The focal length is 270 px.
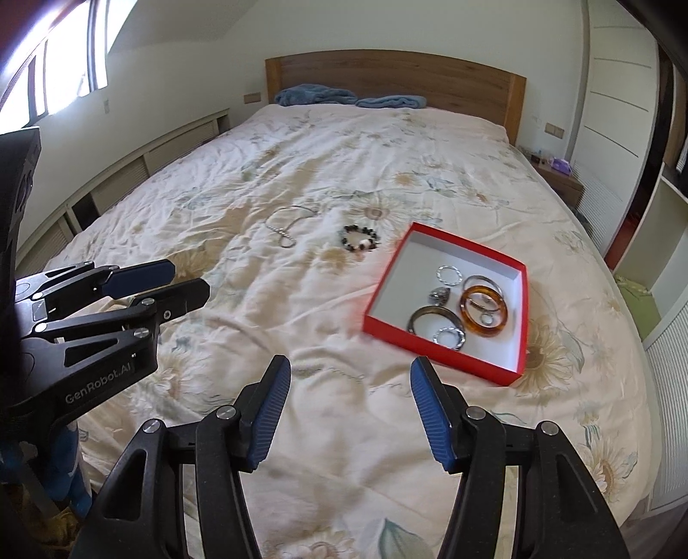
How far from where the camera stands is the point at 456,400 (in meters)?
0.086

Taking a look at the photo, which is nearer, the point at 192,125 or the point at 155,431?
the point at 155,431

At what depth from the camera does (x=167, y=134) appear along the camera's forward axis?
1258mm

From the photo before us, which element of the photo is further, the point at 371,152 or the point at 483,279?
the point at 371,152

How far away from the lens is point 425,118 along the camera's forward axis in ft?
3.749

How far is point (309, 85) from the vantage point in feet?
4.295

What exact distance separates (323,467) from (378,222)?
408 millimetres

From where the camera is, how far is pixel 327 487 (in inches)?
7.54

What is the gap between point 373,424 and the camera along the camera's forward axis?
0.236 meters

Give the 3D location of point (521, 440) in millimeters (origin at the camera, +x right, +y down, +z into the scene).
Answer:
(56, 49, 64)

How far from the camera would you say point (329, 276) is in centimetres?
39.4

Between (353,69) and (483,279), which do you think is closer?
(483,279)

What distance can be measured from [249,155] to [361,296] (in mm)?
773

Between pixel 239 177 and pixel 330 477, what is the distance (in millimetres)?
731

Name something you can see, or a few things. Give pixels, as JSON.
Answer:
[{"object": "amber bangle", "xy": [484, 311]}, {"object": "dark bangle", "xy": [430, 320]}]

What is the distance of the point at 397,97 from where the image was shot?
118.7 centimetres

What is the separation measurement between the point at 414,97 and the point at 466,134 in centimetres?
40.6

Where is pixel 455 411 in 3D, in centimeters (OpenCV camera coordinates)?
(3.6, 4.1, 8.0)
